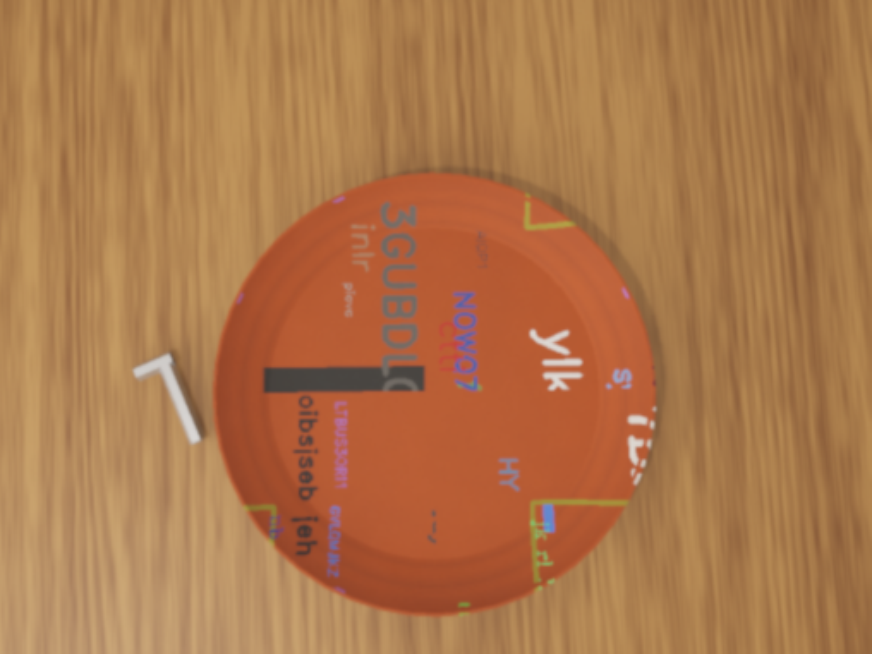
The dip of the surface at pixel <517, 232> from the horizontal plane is 27 degrees.
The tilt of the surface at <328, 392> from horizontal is 0 degrees.
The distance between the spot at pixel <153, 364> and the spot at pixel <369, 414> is 0.088 metres.
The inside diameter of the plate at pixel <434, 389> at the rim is 0.168 metres.
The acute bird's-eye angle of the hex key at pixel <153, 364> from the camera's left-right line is 66 degrees.
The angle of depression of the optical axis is 84 degrees.
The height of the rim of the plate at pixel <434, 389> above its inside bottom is 0.012 metres.
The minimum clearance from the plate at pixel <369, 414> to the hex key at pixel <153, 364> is 0.013 metres.
